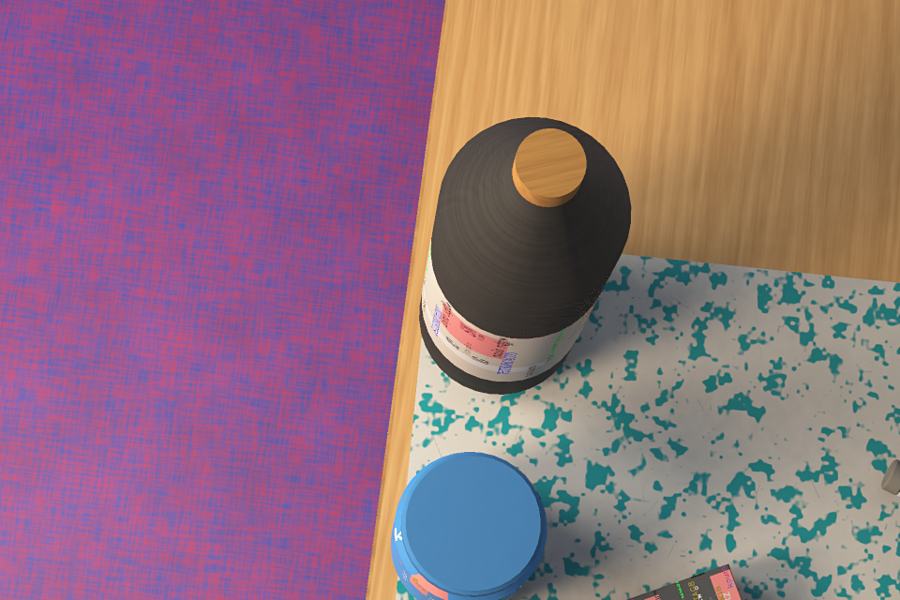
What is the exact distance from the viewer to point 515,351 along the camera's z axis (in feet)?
3.668

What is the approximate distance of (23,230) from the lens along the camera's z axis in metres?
1.880

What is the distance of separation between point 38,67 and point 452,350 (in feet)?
2.774

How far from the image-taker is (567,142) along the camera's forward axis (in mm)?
948

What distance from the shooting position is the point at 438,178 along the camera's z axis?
1.265 metres

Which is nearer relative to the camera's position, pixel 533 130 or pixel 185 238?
pixel 533 130

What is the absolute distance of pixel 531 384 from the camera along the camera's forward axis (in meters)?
1.229

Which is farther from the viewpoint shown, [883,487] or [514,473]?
[883,487]

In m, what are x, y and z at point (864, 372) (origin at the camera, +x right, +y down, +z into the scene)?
(0.230, 0.040, 1.253)

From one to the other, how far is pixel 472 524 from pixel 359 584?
726mm

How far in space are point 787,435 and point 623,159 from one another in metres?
0.179

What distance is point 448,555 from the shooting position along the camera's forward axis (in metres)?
1.116

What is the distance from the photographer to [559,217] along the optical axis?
3.182 ft

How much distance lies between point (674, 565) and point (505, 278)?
287mm

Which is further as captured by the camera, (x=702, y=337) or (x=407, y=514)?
(x=702, y=337)

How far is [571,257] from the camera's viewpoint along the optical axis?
0.993m

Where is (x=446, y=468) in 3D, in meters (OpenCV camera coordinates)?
(-0.002, 0.084, 1.125)

